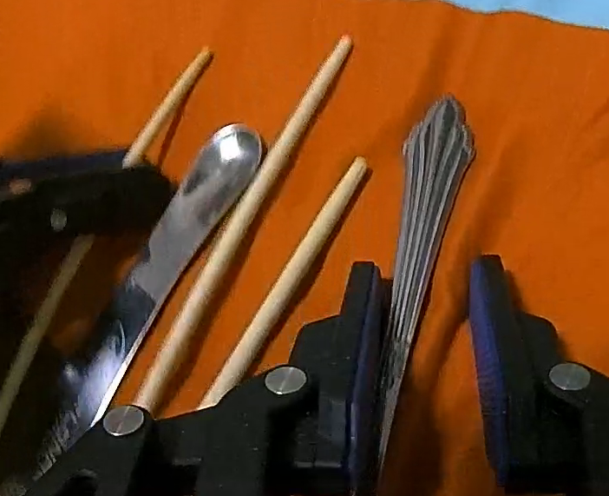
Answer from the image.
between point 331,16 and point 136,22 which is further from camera Point 136,22, it's more distant.
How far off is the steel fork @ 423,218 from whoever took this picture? It's roughly 126 mm from the lens.
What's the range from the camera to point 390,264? Depth: 126 mm.
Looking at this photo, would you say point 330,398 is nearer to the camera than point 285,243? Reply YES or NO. YES
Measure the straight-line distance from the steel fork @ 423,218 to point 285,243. Approximately 36 mm.
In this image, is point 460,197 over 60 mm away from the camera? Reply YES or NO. YES
